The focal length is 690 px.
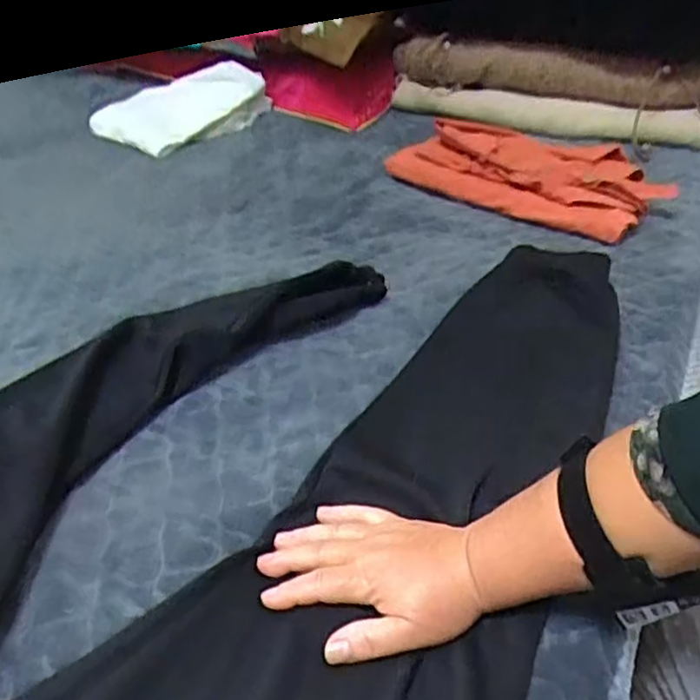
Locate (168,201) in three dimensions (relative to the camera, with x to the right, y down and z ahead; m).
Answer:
(-0.239, -0.196, 0.905)

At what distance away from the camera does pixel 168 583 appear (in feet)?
1.492

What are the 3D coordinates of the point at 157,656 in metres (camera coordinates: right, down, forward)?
(-0.116, 0.185, 0.415)

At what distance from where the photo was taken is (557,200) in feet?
2.819

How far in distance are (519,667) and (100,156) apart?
36.00 inches

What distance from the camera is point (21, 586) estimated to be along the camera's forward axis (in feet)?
1.488

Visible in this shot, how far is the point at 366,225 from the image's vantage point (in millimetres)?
857

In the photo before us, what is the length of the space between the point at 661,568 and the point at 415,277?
450 millimetres

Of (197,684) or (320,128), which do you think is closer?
(197,684)

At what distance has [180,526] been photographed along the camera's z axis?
492mm

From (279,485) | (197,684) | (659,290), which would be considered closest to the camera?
(197,684)

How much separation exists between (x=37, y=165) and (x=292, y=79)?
0.431 m

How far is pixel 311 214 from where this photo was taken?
895 millimetres

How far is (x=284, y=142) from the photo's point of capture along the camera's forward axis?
1.111 m

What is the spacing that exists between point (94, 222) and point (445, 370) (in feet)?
1.578

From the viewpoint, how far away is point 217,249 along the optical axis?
829 millimetres

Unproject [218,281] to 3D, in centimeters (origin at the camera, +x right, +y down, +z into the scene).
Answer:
(-14.9, -7.7, 77.7)

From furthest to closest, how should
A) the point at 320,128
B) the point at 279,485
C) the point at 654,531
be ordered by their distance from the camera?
the point at 320,128
the point at 279,485
the point at 654,531

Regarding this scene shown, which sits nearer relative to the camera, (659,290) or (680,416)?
(680,416)

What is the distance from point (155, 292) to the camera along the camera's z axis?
716mm

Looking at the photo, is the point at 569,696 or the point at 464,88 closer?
the point at 569,696

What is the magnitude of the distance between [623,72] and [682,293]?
0.560 meters

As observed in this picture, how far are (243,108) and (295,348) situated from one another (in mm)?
630
